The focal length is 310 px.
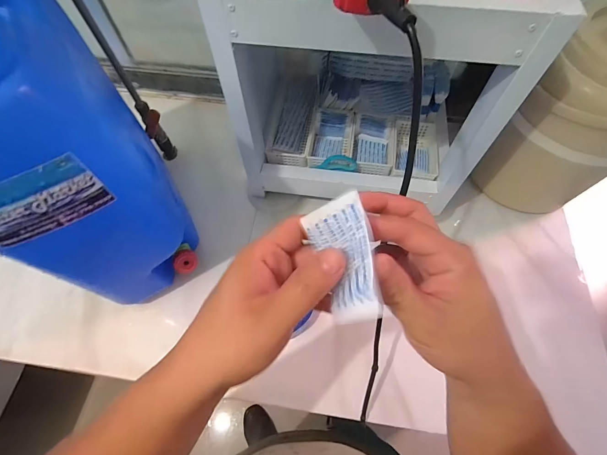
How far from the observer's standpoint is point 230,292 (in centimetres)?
19.9

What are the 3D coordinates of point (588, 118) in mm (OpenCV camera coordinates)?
(395, -151, 429)

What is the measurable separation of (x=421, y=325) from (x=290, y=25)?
1.043 ft

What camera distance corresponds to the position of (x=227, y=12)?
314mm

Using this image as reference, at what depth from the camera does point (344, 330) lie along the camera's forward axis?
494 millimetres

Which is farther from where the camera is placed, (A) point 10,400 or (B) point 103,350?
(A) point 10,400

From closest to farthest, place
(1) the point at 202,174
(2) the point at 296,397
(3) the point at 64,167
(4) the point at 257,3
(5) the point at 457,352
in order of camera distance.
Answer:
1. (5) the point at 457,352
2. (3) the point at 64,167
3. (4) the point at 257,3
4. (2) the point at 296,397
5. (1) the point at 202,174

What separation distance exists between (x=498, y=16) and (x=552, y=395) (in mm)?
545

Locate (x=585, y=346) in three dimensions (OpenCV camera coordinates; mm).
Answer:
(429, 180, 471)

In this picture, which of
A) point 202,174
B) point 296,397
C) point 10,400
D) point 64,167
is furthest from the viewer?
point 10,400

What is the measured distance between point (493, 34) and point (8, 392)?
1.337 meters

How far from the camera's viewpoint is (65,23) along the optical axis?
0.379 m

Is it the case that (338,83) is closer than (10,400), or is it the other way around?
(338,83)

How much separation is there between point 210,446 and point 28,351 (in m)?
0.833

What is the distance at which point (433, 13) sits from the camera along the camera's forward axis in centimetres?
29.7

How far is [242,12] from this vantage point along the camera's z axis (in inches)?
12.42

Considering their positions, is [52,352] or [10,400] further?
[10,400]

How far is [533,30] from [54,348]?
0.748 meters

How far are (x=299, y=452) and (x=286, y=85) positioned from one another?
643 millimetres

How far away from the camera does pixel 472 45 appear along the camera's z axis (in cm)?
30.6

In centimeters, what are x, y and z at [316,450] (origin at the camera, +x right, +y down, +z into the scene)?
(1.7, 27.8, 38.6)

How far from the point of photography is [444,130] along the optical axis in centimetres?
58.5

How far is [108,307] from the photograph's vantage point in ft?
1.689
